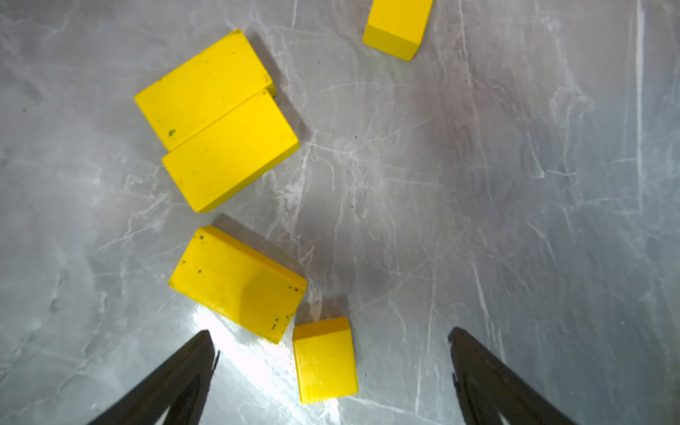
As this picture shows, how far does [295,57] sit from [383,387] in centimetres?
18.5

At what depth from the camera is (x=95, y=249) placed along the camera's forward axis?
0.414 feet

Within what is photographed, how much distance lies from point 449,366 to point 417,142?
126 mm

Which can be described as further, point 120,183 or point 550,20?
point 550,20

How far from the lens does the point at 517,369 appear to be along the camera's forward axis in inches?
5.64

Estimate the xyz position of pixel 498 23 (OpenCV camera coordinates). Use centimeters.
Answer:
(10.3, -10.6, 14.7)

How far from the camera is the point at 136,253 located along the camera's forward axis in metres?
0.13

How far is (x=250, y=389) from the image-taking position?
0.13 metres

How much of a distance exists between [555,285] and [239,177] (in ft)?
0.65

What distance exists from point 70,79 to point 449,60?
0.21 meters

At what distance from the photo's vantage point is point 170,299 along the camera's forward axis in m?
0.13

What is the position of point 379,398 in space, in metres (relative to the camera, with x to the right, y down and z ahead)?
(0.027, 0.103, 0.138)

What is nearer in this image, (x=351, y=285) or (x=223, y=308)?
(x=223, y=308)

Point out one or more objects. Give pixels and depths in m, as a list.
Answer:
- small block (326, 362): 0.120 m
- brick (237, 283): 0.116 m

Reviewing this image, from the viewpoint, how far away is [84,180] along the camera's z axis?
4.98 inches

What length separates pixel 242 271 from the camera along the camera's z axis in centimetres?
11.6

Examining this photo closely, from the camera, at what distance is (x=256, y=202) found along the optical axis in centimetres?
13.2
